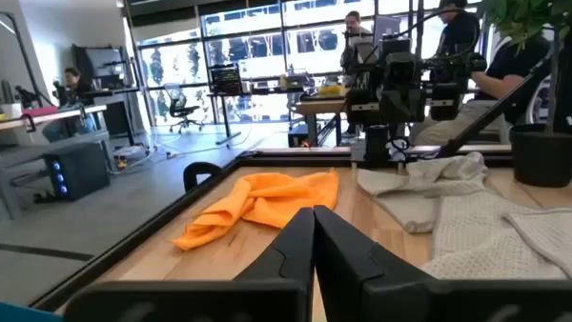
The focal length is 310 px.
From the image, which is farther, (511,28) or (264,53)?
(264,53)

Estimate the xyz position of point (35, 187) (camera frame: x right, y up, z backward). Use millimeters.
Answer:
(-2571, -269, -3099)

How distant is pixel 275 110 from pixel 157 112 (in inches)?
81.23

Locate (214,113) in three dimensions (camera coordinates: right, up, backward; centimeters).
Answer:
(-120.5, 79.7, -522.7)

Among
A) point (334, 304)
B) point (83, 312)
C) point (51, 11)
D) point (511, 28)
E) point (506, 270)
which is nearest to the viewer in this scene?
point (83, 312)

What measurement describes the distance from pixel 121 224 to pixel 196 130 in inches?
132.96

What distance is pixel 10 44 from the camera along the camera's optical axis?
3.370 metres

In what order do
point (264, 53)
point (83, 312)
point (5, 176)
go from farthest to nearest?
1. point (264, 53)
2. point (5, 176)
3. point (83, 312)

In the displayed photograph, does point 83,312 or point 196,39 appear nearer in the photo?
point 83,312

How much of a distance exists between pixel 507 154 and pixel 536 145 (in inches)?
6.66

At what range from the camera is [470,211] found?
48.4cm

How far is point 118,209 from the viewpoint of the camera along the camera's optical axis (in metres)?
2.760

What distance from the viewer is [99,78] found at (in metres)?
3.950

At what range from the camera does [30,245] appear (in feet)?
7.376

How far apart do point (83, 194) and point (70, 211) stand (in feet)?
1.245

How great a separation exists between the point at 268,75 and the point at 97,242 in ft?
11.351

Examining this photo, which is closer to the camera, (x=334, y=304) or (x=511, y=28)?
(x=334, y=304)

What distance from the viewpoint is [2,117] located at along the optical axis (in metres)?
2.721

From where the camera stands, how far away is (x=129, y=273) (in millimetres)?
416

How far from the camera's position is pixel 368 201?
0.568 meters

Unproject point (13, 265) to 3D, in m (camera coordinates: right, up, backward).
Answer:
(-1.821, -0.698, -2.009)

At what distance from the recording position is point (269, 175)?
2.169 feet

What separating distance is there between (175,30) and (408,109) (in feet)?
17.270
